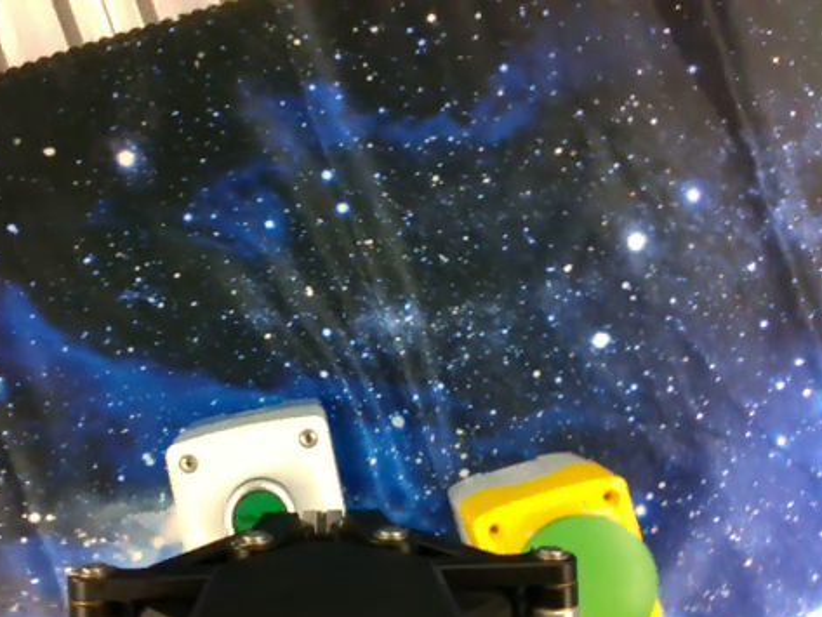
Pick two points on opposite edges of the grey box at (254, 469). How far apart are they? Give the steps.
Physical size ≈ 7.4 cm
Endpoints: (170, 492), (333, 449)
Size in the image = sqrt((333 - 170)^2 + (492 - 449)^2) = 169 px
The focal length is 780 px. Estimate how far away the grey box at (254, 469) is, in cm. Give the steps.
Distance from the camera = focal length * physical size / size in the image = 780 * 7.4 / 169 = 34.2 cm
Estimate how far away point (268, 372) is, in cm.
40.8
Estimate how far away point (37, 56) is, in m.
0.393
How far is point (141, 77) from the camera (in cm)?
39.4
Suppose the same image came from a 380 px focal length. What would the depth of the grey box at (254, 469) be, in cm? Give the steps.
Distance from the camera = focal length * physical size / size in the image = 380 * 7.4 / 169 = 16.6 cm
